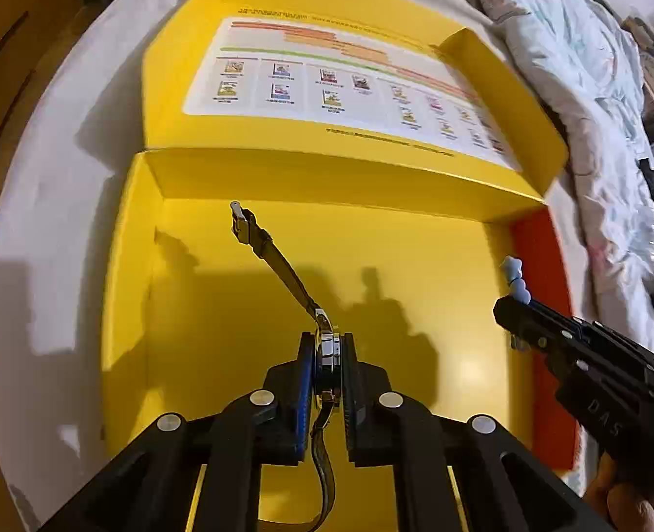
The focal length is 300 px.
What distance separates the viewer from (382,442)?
0.06 meters

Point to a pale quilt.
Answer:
[589, 93]

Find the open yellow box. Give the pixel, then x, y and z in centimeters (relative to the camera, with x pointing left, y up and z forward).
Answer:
[223, 310], at (6.4, -2.8, 17.8)

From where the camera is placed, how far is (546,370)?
0.691ft

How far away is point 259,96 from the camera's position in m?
0.17

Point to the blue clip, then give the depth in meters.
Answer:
(514, 279), 0.152 meters

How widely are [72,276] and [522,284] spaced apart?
0.28 meters

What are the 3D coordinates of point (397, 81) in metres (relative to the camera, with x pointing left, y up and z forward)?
(-0.063, 0.163, 0.225)

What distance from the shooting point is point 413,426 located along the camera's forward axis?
0.06 m

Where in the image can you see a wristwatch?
(272, 251)

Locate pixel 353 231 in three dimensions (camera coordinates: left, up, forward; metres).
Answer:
(-0.019, 0.025, 0.215)

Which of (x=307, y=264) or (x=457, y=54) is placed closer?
(x=307, y=264)

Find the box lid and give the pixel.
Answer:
(347, 91)

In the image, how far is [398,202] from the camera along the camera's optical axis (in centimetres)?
21.9

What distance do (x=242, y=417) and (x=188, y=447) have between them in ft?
0.05

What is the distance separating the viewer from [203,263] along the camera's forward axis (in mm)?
183

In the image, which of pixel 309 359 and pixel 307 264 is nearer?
pixel 309 359

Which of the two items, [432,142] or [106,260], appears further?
[432,142]

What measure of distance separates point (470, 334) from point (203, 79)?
0.901ft

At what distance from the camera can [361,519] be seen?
15.6 centimetres

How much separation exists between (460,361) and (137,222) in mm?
238

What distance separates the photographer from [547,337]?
0.11 m
